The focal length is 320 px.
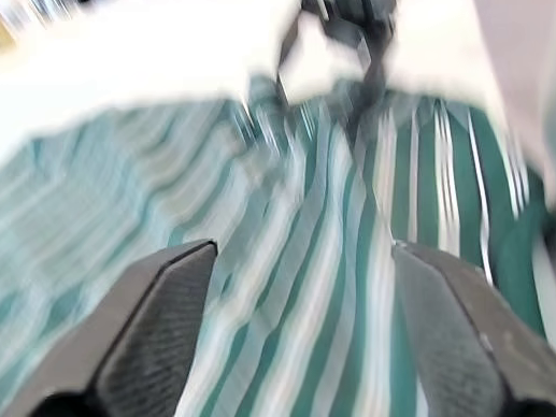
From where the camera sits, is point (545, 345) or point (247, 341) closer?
point (545, 345)

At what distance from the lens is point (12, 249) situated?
287 mm

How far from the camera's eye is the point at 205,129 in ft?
1.15

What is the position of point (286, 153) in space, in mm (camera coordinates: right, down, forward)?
(8, -50, 296)

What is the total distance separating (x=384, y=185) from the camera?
9.49 inches

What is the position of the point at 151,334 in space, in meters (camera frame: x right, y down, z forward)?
(-0.025, 0.025, 0.065)

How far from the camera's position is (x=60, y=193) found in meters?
0.33

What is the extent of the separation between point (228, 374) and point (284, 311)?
0.04 metres

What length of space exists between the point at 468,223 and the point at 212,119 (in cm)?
27.1

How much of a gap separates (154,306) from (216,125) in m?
0.31

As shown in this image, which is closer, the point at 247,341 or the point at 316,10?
the point at 247,341

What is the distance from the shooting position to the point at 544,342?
0.06m

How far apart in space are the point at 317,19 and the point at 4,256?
0.32 m

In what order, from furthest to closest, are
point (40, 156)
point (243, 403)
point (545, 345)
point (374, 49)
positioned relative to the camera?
point (40, 156) → point (374, 49) → point (243, 403) → point (545, 345)

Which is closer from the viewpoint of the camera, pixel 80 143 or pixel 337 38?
pixel 337 38

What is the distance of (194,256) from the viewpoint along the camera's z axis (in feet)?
0.29

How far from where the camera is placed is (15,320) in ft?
0.75

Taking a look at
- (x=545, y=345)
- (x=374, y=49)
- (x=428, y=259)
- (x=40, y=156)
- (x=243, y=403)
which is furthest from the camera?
(x=40, y=156)

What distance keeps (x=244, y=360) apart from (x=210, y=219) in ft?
0.38

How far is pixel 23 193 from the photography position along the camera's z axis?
0.34m

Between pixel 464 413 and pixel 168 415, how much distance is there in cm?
6.0

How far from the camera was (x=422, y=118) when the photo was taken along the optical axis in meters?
0.28

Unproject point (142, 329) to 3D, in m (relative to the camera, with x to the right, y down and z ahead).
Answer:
(-0.025, 0.023, 0.062)
